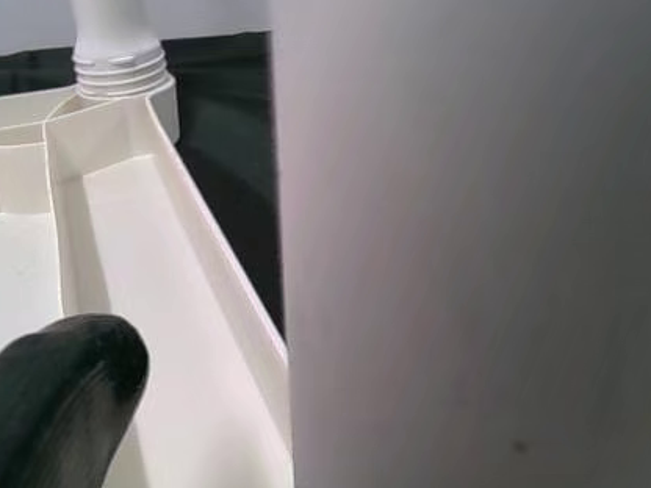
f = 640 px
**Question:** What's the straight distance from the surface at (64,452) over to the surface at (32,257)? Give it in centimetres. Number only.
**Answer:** 23.5

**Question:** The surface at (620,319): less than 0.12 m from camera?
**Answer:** Yes.

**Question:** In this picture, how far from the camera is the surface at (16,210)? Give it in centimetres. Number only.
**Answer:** 30.6

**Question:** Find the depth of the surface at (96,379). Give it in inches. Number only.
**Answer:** 2.9

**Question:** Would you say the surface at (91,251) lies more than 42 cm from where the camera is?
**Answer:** No.

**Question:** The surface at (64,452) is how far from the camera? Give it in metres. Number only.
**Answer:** 0.064

